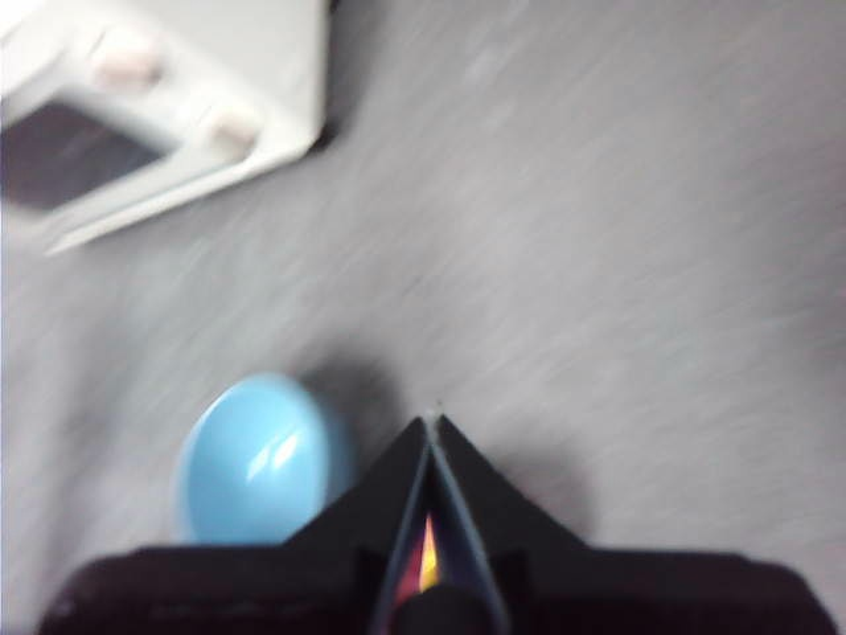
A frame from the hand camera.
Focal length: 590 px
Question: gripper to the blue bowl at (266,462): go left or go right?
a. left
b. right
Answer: a.

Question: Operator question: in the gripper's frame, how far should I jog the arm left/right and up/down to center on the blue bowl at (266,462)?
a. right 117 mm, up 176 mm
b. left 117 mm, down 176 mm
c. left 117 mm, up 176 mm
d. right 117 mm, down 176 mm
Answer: b.

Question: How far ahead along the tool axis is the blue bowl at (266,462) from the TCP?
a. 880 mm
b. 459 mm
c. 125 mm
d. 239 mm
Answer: d.

